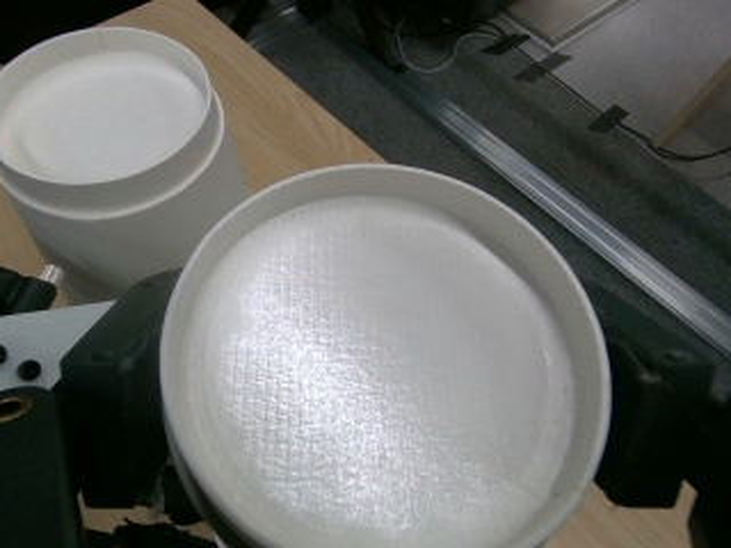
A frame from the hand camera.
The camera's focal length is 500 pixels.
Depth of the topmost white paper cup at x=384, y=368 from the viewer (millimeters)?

approximately 76 mm

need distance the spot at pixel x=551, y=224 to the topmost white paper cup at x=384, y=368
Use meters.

approximately 1.287 m

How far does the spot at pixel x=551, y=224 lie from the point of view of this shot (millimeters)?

approximately 1273 mm

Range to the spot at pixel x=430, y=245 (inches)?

approximately 3.4 in

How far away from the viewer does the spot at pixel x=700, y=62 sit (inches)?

approximately 64.9 in

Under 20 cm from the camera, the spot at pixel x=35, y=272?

no

